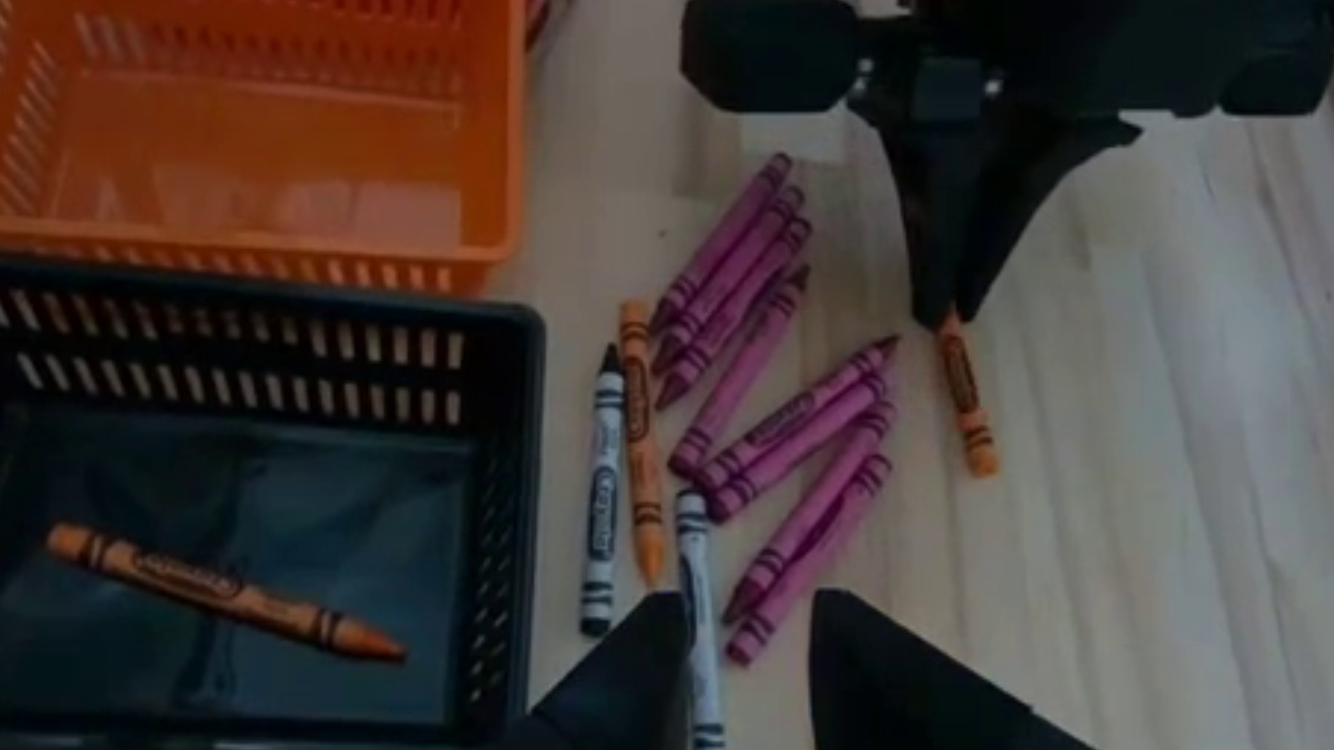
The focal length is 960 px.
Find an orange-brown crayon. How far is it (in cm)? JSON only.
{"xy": [225, 592], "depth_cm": 24.1}
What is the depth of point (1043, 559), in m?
0.303
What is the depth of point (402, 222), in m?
0.304
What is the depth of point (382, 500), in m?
0.266
